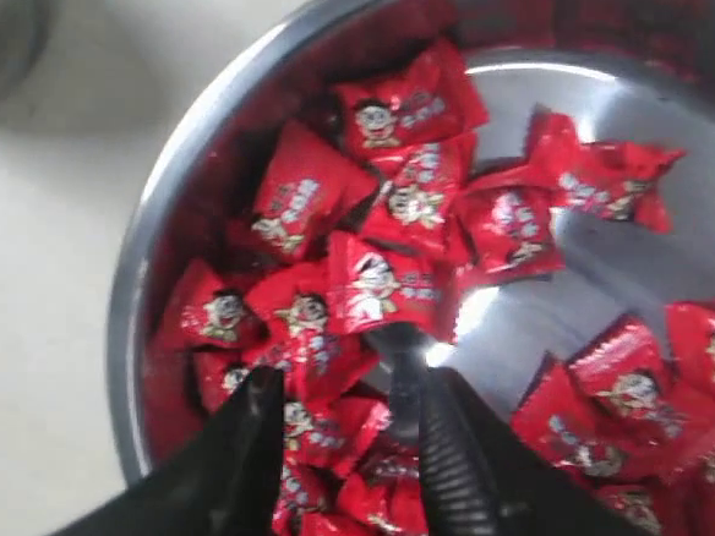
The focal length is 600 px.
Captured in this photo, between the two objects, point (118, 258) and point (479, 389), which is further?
point (479, 389)

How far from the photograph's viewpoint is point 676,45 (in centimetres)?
15.6

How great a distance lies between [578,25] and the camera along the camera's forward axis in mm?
157

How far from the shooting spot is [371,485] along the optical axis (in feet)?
0.61

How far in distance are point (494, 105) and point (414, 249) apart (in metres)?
0.05

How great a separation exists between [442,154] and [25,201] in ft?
0.44

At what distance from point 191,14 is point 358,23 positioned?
6.4 centimetres

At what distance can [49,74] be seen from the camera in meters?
0.18

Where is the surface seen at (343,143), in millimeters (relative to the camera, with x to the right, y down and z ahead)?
(-4, -35, 169)

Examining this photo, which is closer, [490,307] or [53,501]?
[490,307]

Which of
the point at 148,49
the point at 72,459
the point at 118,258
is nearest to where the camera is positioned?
the point at 118,258

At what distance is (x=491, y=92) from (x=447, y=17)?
30mm

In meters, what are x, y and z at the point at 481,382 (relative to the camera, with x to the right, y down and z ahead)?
(0.039, 0.036, 0.190)

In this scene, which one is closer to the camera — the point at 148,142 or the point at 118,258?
the point at 118,258

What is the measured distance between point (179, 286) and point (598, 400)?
0.12 m

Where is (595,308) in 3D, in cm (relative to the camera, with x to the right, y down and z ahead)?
(7.2, 1.2, 18.3)

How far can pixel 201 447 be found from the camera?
0.09m

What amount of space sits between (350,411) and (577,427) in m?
0.07

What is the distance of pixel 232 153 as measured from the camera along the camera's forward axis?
0.16 metres

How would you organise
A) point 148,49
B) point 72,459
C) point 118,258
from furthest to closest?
point 72,459 → point 148,49 → point 118,258

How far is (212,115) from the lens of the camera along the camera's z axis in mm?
144

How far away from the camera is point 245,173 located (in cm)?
17.1

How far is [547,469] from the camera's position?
0.08m
